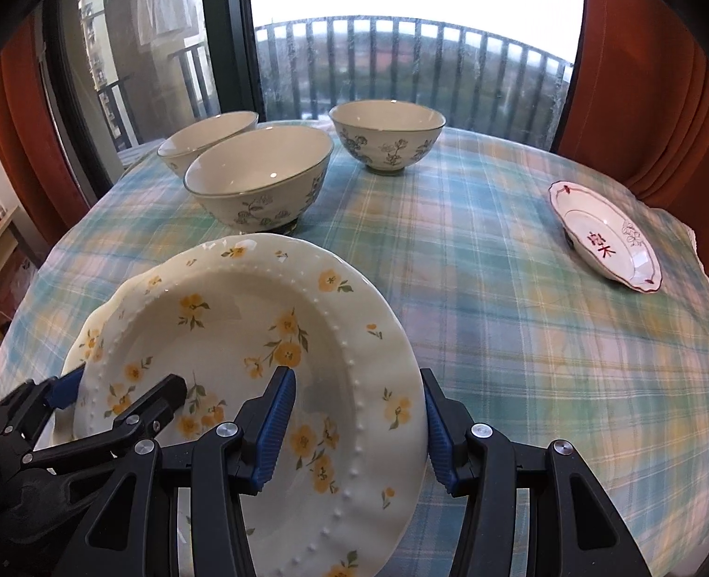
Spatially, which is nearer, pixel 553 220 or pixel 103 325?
pixel 103 325

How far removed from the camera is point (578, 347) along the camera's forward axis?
17.4cm

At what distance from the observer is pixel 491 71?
1.360 ft

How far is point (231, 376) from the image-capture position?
13.7cm

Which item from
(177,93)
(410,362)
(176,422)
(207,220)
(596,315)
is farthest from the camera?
(177,93)

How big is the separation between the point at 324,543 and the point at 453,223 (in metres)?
0.260

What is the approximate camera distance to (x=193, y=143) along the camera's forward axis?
0.970 feet

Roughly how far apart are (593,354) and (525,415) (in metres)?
0.092

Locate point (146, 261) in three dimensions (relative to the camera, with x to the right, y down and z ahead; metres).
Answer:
(-0.204, -0.029, 0.230)

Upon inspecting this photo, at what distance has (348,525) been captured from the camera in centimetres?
7.0

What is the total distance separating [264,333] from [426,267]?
0.445ft

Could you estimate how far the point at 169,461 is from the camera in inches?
2.31

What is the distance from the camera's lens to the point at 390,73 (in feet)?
1.585

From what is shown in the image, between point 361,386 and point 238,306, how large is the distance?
3.32 inches

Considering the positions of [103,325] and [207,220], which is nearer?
[103,325]

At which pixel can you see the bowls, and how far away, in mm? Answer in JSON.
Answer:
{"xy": [261, 178], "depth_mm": 250}

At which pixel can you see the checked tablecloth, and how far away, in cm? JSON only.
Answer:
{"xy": [495, 309], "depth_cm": 19.7}

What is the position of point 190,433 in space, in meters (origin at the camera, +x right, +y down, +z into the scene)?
(-0.088, 0.076, 0.122)

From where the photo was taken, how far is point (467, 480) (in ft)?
0.195
